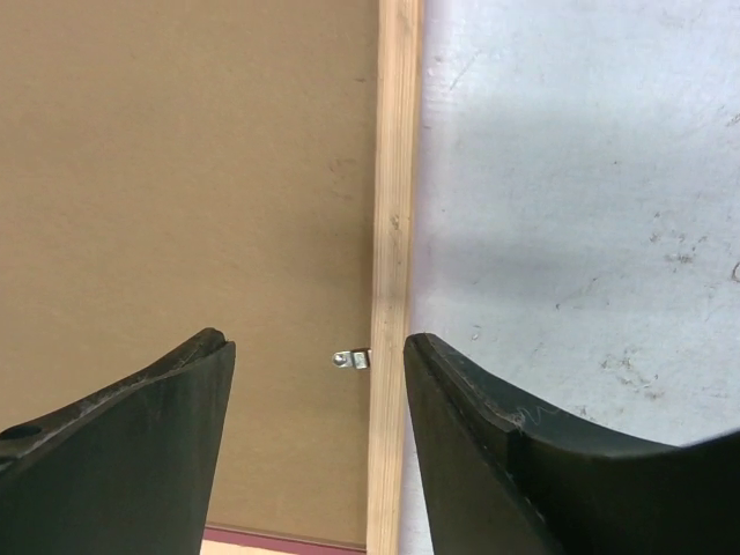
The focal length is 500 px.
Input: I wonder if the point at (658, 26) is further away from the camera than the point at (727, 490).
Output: Yes.
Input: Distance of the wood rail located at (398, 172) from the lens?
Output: Approx. 20.5 centimetres.
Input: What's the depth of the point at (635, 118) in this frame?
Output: Approx. 19.4 centimetres.
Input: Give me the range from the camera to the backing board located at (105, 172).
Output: Approx. 22.0 centimetres.
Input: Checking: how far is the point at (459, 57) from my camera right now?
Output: Approx. 19.4 centimetres.
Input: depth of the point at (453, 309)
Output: Approx. 22.2 centimetres.
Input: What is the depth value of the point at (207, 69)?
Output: Approx. 20.4 centimetres.
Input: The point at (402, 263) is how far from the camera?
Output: Approx. 20.9 centimetres.
